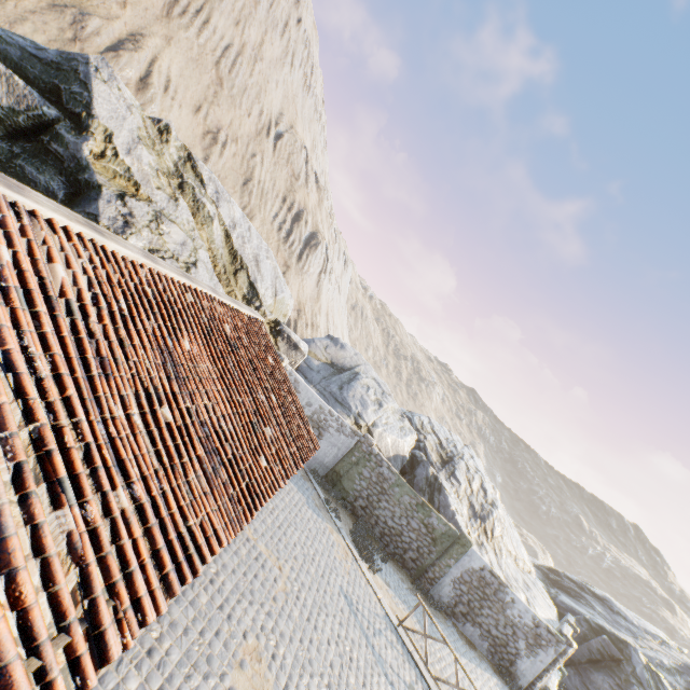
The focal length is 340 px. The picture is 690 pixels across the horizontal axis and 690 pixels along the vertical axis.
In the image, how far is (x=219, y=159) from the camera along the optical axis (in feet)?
114

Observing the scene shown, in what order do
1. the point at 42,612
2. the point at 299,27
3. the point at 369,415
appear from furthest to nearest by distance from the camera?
the point at 299,27 → the point at 369,415 → the point at 42,612

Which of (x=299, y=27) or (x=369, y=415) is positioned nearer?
(x=369, y=415)

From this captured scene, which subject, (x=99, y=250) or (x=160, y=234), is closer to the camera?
(x=99, y=250)

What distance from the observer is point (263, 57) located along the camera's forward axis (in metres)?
46.5

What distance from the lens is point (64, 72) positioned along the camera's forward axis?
39.6 ft

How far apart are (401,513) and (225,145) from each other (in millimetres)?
37864

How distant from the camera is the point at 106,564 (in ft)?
8.77

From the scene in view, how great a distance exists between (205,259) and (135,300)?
999cm

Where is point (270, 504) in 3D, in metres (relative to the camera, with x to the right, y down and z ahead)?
(-2.58, 5.47, 11.87)

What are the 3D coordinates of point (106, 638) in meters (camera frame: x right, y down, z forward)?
(-1.66, 2.05, 2.40)

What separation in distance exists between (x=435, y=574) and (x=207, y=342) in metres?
15.9

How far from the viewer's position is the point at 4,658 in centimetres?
190

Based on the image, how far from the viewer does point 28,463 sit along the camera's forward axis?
2.51m

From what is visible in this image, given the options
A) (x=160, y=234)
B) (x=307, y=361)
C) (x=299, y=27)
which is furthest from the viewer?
(x=299, y=27)

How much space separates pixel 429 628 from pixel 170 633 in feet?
38.0

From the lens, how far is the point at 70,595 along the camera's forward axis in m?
2.38

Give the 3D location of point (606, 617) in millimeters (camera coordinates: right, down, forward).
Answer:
(20177, 21009, 26625)

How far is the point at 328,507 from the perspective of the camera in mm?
15164

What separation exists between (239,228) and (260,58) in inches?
1712

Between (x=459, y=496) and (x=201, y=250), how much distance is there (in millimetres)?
21348

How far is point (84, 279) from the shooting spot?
399 centimetres

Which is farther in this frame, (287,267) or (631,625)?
(287,267)
